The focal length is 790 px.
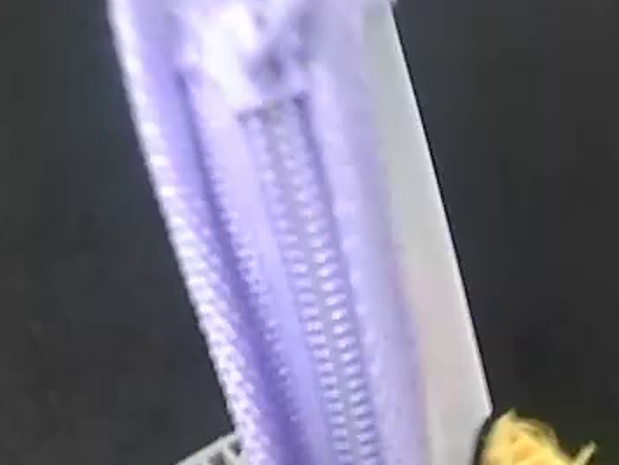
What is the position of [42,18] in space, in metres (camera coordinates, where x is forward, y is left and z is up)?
(0.316, 0.104, 0.084)

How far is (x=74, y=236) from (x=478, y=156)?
0.15 metres

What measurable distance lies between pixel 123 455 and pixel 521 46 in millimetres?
225

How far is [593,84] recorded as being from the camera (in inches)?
12.95

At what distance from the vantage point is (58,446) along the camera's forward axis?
253 millimetres

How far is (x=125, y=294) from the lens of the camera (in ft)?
0.90

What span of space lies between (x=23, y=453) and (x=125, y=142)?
0.12 m

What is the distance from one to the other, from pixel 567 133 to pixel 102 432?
0.686 ft

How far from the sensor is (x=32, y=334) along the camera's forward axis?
0.874 feet

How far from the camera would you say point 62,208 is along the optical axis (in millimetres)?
286

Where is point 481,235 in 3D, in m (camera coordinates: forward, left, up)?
(0.298, -0.065, -0.001)

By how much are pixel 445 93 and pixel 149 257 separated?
135 mm

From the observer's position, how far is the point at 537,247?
0.977 ft

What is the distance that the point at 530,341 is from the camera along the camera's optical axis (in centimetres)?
28.3

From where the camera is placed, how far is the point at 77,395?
10.24 inches

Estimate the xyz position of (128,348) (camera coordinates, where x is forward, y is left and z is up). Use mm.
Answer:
(268, 61, -39)

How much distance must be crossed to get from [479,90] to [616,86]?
5.8 centimetres

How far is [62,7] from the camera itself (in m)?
0.32
